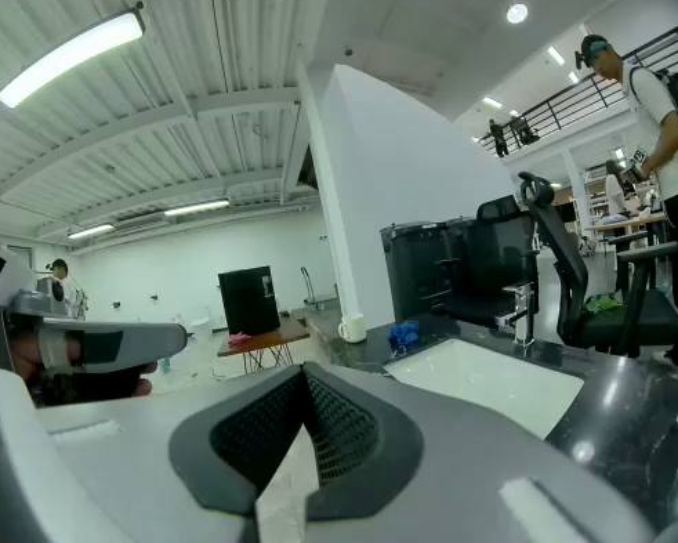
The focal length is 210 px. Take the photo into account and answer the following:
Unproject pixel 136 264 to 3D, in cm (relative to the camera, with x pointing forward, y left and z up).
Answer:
(339.1, 454.7, 11.0)

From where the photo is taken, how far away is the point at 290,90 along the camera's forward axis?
1.539 metres

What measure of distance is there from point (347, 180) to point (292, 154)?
5.442 feet

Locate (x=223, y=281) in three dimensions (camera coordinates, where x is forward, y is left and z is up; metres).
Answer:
(1.309, 0.804, -0.074)

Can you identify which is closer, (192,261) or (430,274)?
(430,274)

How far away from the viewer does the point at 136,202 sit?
2.363 metres

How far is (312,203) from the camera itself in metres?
4.530

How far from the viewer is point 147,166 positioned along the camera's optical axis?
1904 millimetres

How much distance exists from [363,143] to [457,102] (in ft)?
17.977

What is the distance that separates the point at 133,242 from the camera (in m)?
3.356

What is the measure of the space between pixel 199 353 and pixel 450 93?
9200 millimetres

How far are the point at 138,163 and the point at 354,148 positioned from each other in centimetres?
282.7

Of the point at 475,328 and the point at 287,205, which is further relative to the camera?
the point at 287,205

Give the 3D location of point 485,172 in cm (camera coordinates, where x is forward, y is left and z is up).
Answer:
(320.7, -267.6, 172.2)

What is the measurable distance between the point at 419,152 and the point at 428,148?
0.832 ft

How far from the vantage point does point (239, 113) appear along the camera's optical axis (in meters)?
1.702

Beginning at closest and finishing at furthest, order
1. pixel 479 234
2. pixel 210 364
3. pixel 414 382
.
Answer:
pixel 414 382, pixel 479 234, pixel 210 364

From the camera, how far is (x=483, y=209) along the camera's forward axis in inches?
59.46

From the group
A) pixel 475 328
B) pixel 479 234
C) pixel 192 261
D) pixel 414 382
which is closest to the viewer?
pixel 414 382

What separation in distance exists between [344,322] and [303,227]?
4.173 metres

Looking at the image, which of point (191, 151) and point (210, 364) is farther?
point (210, 364)

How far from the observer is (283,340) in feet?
4.166

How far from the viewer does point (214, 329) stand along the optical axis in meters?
4.030
